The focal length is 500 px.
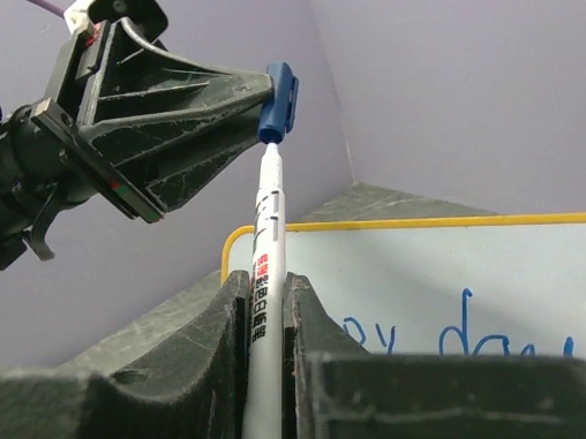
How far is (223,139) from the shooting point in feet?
0.72

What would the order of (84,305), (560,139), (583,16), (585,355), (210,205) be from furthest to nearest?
(210,205)
(84,305)
(560,139)
(583,16)
(585,355)

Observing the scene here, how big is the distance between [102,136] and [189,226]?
669mm

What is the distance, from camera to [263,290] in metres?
0.14

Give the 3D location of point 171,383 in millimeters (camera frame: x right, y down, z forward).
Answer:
(-18, 24, 73)

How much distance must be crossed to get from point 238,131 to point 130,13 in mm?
150

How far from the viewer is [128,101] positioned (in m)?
0.23

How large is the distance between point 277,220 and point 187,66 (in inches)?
4.38

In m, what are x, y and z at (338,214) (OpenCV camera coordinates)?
(0.086, -0.009, 0.951)

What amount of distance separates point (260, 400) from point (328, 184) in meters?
0.95

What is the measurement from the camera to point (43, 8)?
687 mm

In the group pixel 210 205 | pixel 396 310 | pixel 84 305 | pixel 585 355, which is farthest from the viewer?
pixel 210 205

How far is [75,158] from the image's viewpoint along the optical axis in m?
0.22

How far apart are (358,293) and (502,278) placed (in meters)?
0.10

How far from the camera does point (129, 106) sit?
229 millimetres

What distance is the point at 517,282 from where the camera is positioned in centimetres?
30.9

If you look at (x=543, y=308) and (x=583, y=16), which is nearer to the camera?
(x=543, y=308)

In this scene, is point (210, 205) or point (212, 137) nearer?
point (212, 137)

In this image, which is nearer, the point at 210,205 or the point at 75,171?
the point at 75,171

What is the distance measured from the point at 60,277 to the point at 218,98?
655mm

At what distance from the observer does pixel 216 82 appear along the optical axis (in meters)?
0.22

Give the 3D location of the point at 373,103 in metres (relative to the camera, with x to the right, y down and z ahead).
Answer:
(0.147, -0.214, 0.922)

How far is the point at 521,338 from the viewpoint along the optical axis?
0.30 meters
